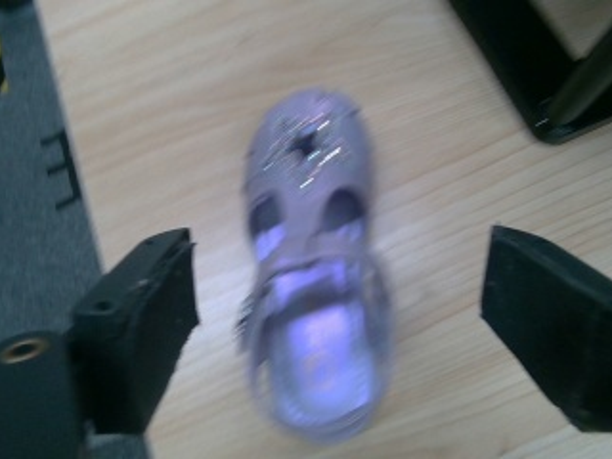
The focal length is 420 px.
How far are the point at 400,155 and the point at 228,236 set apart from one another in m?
0.110

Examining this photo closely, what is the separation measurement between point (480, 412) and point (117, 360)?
191 millimetres

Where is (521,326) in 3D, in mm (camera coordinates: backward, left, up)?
(-87, -45, -20)

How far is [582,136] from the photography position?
0.758 ft

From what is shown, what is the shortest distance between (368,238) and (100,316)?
0.587 ft

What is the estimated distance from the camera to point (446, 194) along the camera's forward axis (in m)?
0.232

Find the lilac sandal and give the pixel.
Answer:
(312, 259)

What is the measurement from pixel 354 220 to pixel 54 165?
1109mm

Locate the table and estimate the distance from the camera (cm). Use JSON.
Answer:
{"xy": [178, 115], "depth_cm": 26.6}

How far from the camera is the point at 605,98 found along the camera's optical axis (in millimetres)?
222

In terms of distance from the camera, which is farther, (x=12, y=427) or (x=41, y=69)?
(x=41, y=69)

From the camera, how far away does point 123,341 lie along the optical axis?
65 millimetres

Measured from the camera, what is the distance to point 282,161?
0.213 meters

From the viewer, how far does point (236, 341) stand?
0.225 metres

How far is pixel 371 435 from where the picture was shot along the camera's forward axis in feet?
0.673

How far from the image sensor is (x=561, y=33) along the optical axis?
0.798 feet

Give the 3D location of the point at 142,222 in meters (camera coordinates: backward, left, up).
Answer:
(-0.250, 0.099, 0.004)

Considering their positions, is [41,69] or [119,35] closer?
[119,35]

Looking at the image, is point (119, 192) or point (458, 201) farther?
point (119, 192)
